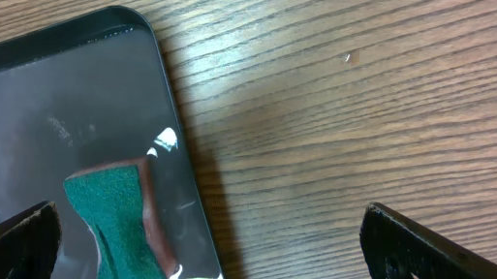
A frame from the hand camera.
Is the closest approach of the TCP's axis to the sponge @ [109, 193] within 0.05 m? Write 1 for yes and 0 for no.
Answer:
0
How far forward along the tool axis does the black tray @ [49, 104] sit relative to the gripper's fingertips? No need to be exact.
Answer:
0.15 m
How big is the sideways gap from the hand to the black tray @ [49, 104], and which way? No need to be exact.
Answer:
0.12 m to the left
Can you tell how far the sponge @ [109, 193] is from the camera? No need to be exact.
Answer:
0.21 m
